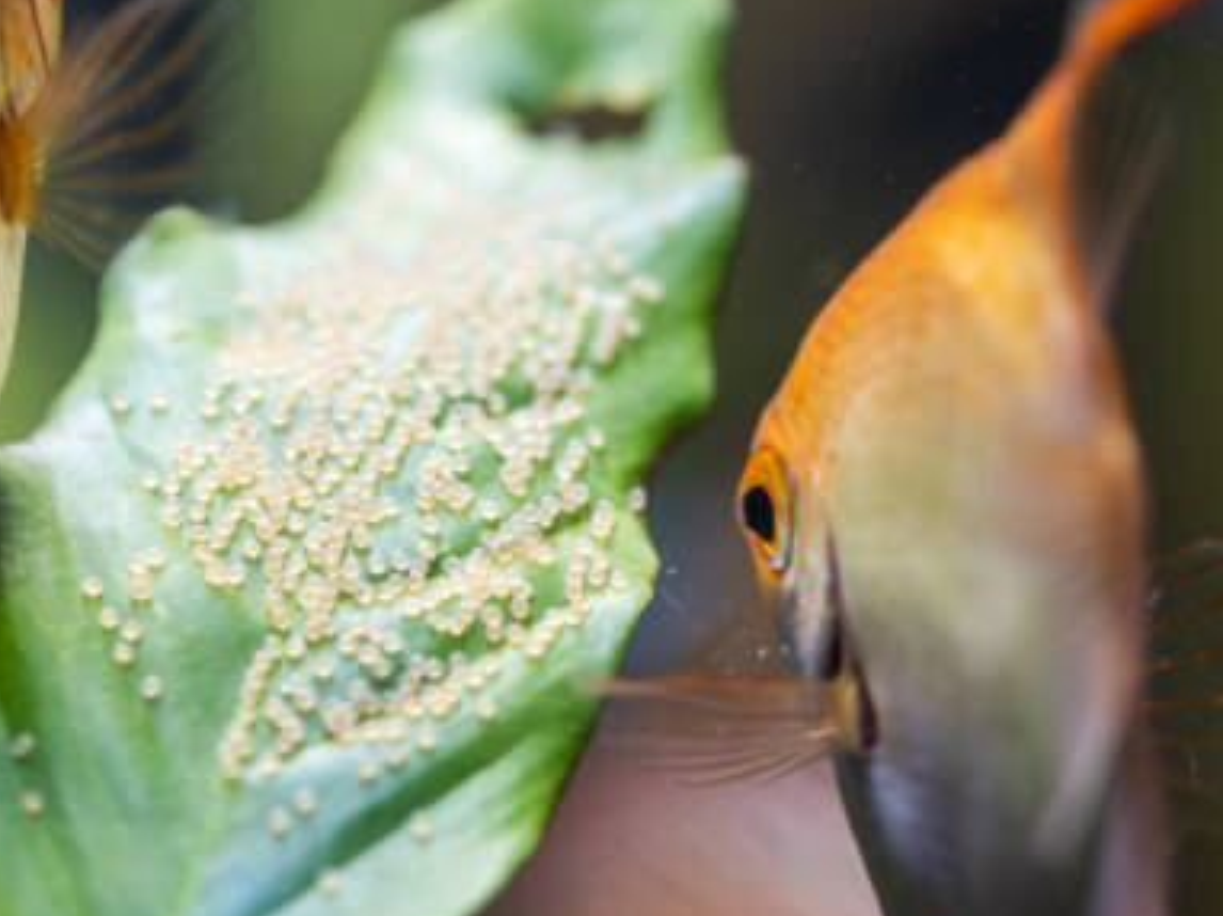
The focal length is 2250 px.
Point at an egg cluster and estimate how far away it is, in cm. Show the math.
Location: (392, 485)
Endpoints: (219, 767), (565, 222)
Size in pixels = √((565 - 219)² + (767 - 222)²) = 646 px
Real size ≈ 3.8 cm
Distance from the camera = focal length × real size / size in pixels = 2250 × 3.8 / 646 = 13.2 cm
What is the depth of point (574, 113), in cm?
17.5
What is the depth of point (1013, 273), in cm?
11.2
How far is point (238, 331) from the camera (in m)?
0.14
